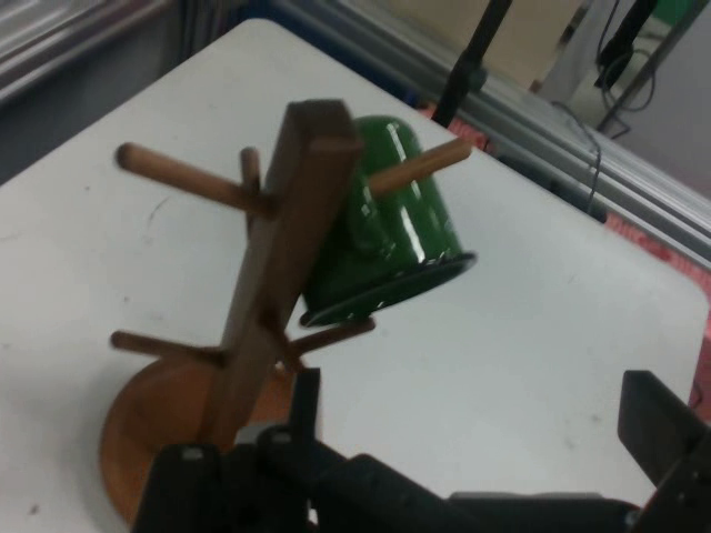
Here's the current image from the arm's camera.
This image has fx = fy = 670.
Camera distance of pixel 474,153? Don't use digits.

seven hundred sixty-nine millimetres

Work out how far pixel 177,20 is from the camera's viewpoint. Don't use digits.

one thousand one hundred eight millimetres

How far do you reckon pixel 577,193 is from pixel 434,331? Don't use digits.

four hundred fifty millimetres

